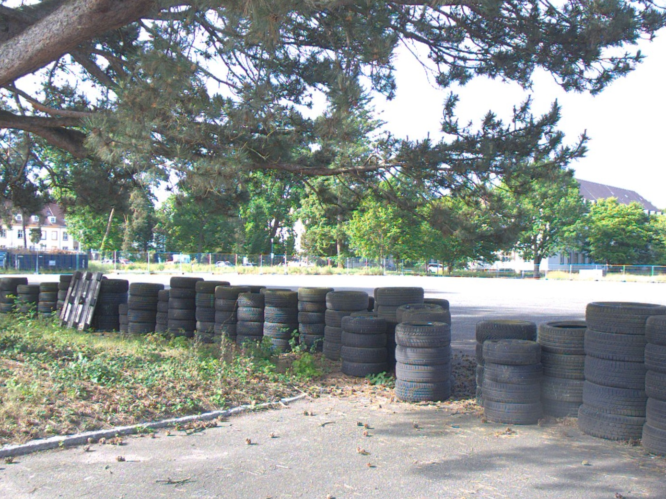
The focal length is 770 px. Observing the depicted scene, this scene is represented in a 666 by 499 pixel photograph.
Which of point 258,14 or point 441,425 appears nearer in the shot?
point 258,14

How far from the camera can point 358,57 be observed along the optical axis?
4616 mm

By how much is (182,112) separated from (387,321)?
3.87 meters

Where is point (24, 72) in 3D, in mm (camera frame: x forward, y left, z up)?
(8787, 3473, 1899)

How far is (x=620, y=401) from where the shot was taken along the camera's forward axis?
270 inches

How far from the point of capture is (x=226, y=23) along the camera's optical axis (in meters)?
4.22

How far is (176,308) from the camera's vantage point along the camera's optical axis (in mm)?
14101

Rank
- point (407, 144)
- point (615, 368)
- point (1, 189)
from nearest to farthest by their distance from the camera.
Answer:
1. point (615, 368)
2. point (407, 144)
3. point (1, 189)

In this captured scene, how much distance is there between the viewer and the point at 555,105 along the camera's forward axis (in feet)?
37.8

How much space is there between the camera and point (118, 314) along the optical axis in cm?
1587

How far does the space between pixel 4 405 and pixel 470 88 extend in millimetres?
8980

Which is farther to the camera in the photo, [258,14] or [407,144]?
[407,144]

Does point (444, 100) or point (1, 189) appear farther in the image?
point (1, 189)

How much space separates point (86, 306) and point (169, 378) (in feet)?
27.5

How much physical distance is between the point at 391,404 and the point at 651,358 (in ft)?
9.03

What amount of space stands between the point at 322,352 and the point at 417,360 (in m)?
3.75

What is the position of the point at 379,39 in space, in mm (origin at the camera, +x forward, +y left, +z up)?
(4444, -266, 1151)

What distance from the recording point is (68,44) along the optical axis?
8.46 meters

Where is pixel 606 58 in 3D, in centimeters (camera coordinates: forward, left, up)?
(926, -329, 219)

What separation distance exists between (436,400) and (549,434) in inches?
67.7

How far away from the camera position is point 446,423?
7.39 meters

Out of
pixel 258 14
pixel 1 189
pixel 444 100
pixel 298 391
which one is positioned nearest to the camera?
pixel 258 14

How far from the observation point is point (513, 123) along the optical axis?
11.3 metres
